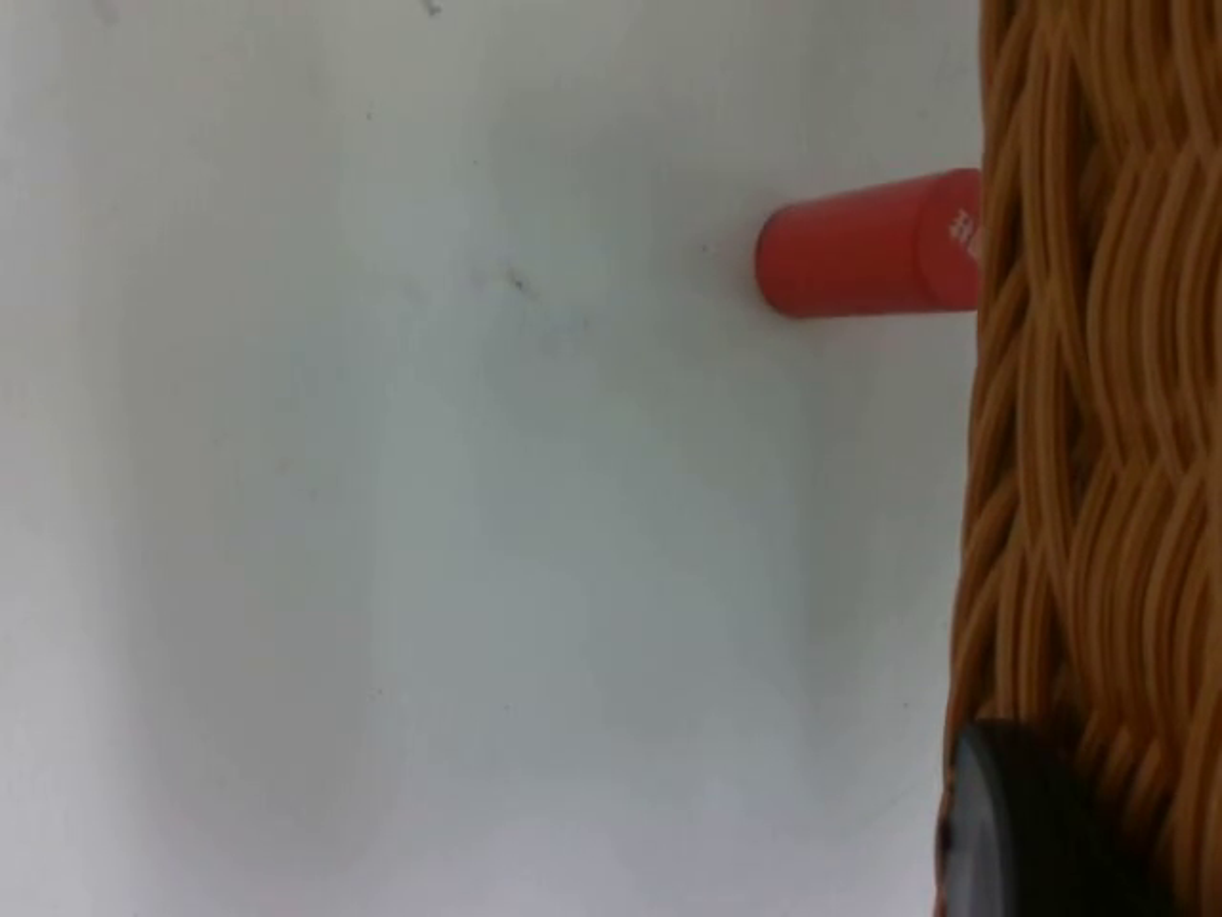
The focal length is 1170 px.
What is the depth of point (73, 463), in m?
0.223
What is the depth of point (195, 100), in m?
0.229
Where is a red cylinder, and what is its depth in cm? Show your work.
Pixel: (869, 247)
Edges: (865, 189), (872, 313)
Size in the image = sqrt((872 - 865)**2 + (313 - 189)**2) = 124 px
True size ~ 2.7 cm
Depth = focal length * true size / size in the image = 1170 * 2.7 / 124 = 25.5 cm
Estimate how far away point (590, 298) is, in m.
0.268
